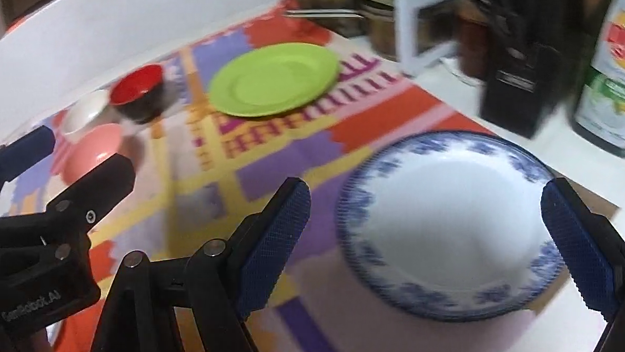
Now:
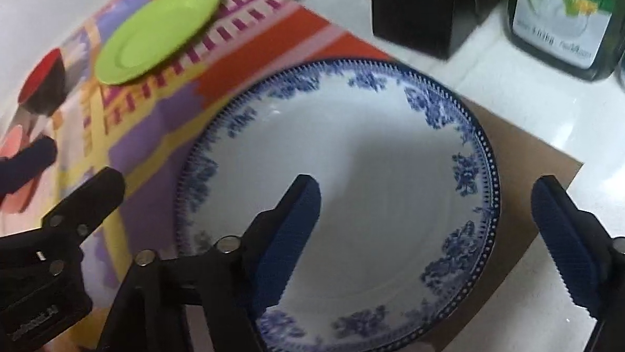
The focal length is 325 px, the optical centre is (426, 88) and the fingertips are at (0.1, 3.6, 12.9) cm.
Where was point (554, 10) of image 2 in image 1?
[606, 109]
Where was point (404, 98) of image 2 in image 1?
[508, 162]
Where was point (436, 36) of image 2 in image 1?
[526, 122]
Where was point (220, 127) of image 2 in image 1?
[371, 169]
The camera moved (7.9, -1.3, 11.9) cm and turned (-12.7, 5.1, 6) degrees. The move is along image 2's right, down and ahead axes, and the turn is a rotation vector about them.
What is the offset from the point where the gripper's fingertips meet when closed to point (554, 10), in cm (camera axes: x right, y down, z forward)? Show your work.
Same point in image 1: (606, 109)
Lens distortion: too large to triangulate
Estimated depth: about 23.4 cm
Right of the camera: about 10.0 cm
Down from the camera: about -6.1 cm
From the fingertips = (right, down, depth) - fingertips = (10.0, -6.1, 23.4) - (0.1, 3.6, 12.9) = (9.9, -9.7, 10.5) cm
If I closed now, would that point be between the fingertips? no
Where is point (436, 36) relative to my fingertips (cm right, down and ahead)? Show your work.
Same point in image 1: (526, 122)
Lens distortion: too large to triangulate
Estimated depth: about 26.5 cm
Right of the camera = (x - centre x) * depth / focal length = (436 - 426) * 26.5 / 325 = 0.8 cm
Down from the camera = (y - centre y) * depth / focal length = (36 - 88) * 26.5 / 325 = -4.2 cm
From the fingertips = (right, down, depth) - fingertips = (0.8, -4.2, 26.5) - (0.1, 3.6, 12.9) = (0.7, -7.8, 13.6) cm
If I closed now, would that point be between the fingertips? no
